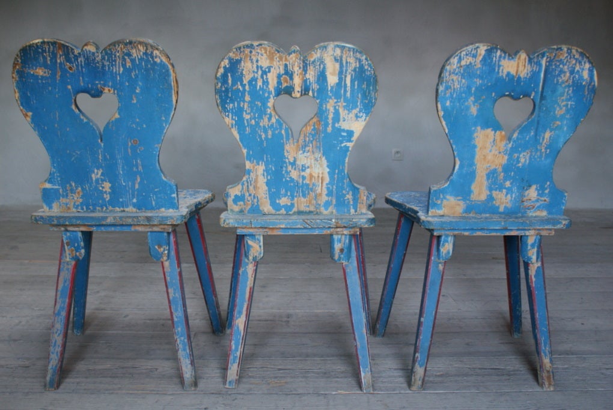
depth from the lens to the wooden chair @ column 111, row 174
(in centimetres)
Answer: The depth is 123.4 cm.
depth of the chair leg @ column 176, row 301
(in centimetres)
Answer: The depth is 133.1 cm.
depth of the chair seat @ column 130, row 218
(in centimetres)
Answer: The depth is 124.2 cm.
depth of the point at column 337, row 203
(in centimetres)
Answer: The depth is 127.1 cm.
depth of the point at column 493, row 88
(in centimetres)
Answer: The depth is 117.4 cm.
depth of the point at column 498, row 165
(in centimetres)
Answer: The depth is 123.3 cm.
